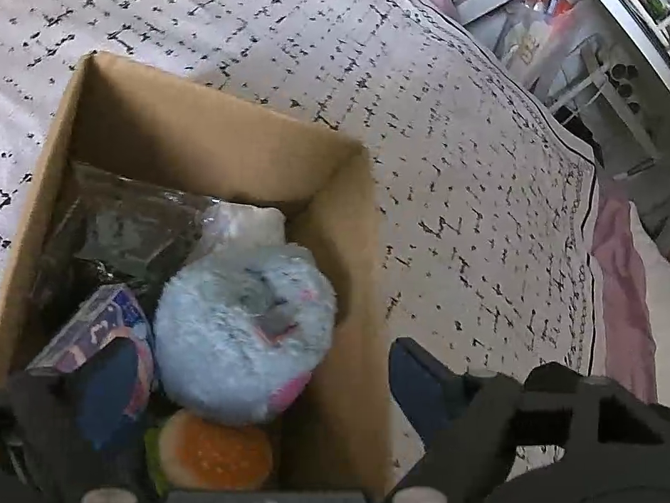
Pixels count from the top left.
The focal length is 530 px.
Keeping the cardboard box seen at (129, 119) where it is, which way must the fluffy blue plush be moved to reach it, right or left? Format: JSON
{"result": "left"}

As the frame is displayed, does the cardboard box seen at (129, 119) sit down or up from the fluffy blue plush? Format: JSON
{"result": "up"}

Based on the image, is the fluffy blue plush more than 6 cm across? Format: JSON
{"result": true}

